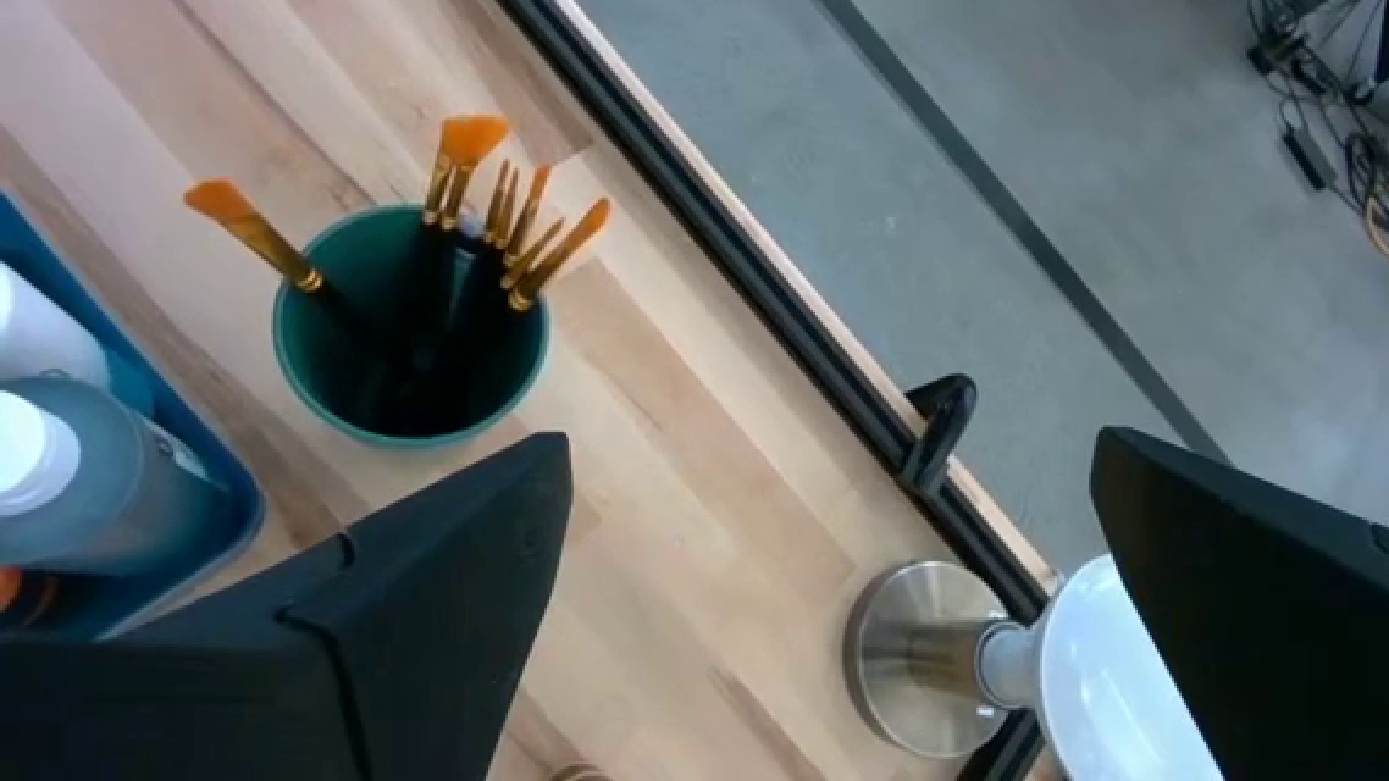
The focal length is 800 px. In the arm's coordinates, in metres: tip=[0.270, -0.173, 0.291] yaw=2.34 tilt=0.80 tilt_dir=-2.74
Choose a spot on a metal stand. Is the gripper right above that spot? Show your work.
Metal stand: pixel (977, 633)
Where the gripper would land: (576, 597)
Error right in the image ≈ 0.183 m
Error up in the image ≈ -0.015 m
Image right, in the arm's axes = (cos(yaw), sin(yaw)) = (cos(2.34), sin(2.34)) = (-0.696, 0.718)
Image up, in the arm's axes = (-sin(yaw), cos(yaw)) = (-0.718, -0.696)
Move = error right × image right + error up × image up = 0.183 × (-0.696, 0.718) + (-0.015) × (-0.718, -0.696) = (-0.117, 0.142) m
Target = tip + move = (0.270, -0.173) + (-0.117, 0.142) = (0.153, -0.031) m
Length of the move = √((-0.117)² + 0.142²) = 0.184 m
Lined up (within 0.02 m)? 0.184 ≥ 0.02, so no
